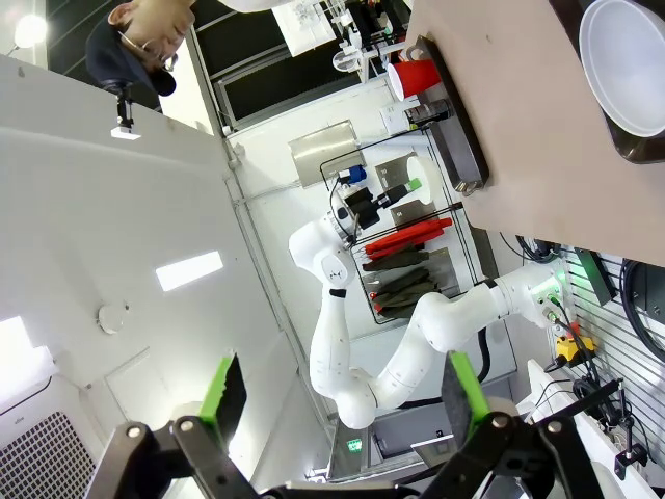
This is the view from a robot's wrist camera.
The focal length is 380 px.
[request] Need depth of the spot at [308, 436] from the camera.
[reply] Approximately 386.8cm
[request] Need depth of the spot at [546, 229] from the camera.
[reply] Approximately 59.4cm
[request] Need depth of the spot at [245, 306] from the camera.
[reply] Approximately 354.4cm
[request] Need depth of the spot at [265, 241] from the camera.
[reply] Approximately 442.4cm
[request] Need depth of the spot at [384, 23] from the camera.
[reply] Approximately 229.4cm
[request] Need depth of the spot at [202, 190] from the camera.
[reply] Approximately 334.3cm
